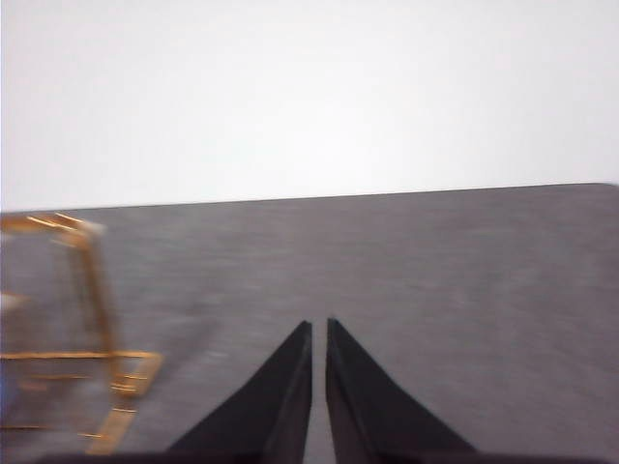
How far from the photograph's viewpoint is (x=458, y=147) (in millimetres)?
746

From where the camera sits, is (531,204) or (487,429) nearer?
(487,429)

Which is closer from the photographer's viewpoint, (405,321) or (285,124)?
(405,321)

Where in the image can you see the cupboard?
(98, 291)

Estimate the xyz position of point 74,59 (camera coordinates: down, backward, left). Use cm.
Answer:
(-26.9, -68.8, 38.0)

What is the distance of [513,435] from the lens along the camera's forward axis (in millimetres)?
318

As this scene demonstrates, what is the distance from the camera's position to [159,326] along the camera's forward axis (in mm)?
464

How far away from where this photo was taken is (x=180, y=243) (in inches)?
25.06

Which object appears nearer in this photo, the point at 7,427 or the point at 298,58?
the point at 7,427

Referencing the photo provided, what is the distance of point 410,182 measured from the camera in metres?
0.767

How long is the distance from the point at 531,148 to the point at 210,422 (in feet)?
2.605

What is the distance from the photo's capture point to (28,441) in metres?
0.339

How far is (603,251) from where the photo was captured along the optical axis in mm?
543

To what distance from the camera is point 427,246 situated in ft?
1.901

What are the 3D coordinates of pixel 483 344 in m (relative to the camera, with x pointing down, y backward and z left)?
(0.106, -0.405, -0.153)

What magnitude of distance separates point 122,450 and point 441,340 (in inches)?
11.17

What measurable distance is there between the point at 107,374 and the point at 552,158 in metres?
0.740

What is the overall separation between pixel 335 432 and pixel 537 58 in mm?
752
